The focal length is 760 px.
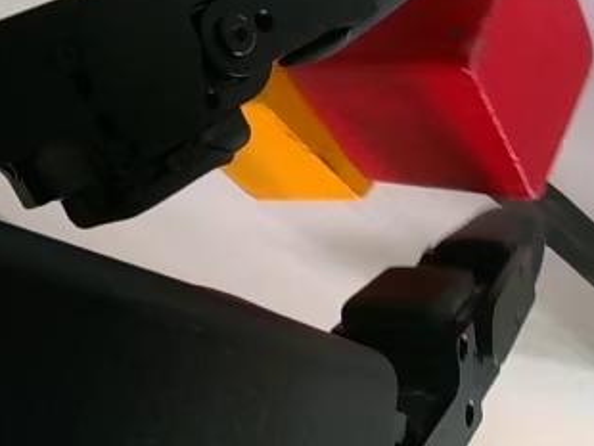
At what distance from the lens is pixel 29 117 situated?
7.8 cm

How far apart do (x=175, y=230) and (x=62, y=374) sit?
0.425 metres

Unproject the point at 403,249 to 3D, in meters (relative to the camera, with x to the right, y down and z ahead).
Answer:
(0.049, 0.012, 0.345)

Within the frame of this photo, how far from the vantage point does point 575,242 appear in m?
0.267

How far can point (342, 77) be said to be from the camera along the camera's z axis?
0.511ft

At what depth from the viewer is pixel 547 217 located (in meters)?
0.261

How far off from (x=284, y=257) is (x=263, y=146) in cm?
22.7

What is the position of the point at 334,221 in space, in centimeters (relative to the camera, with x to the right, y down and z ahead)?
(1.8, -0.1, 35.4)

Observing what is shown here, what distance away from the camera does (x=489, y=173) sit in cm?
16.1

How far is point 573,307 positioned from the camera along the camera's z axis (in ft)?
1.025

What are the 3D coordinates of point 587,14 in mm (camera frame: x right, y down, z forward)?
(70, -51, 176)

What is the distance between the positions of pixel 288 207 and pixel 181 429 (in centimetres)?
29.6

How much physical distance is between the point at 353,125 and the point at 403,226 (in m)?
0.158

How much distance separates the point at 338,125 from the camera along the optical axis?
0.571 ft

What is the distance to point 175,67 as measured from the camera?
0.089 m

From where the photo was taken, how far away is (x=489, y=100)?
0.142 m

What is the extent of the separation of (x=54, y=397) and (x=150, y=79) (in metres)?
0.040
